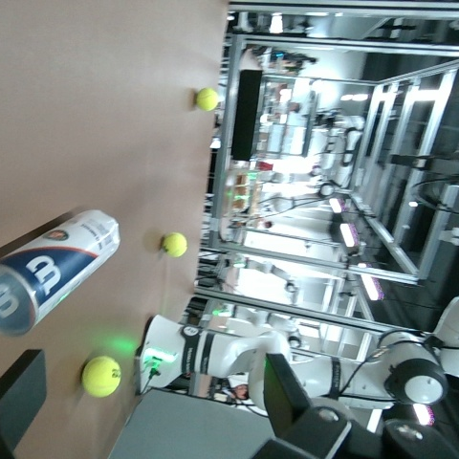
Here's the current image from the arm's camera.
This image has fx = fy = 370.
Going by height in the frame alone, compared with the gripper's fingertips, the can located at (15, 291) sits higher.
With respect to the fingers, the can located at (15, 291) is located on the left.
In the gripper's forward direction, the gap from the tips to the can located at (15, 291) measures 18.8 cm.
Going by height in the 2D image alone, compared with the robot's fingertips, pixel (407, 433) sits lower.
